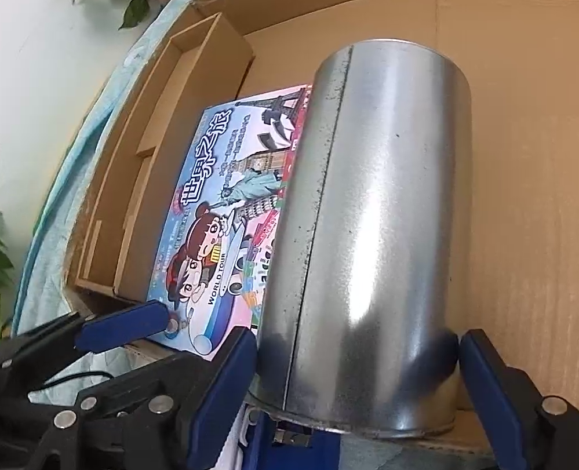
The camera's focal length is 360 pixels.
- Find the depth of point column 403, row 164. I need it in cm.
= 12.7
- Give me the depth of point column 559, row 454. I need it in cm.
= 4.9
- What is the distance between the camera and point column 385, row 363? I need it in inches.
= 4.1
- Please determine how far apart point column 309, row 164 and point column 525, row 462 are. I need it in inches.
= 5.0
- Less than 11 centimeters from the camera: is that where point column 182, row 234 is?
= No
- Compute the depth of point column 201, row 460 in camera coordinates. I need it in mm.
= 70
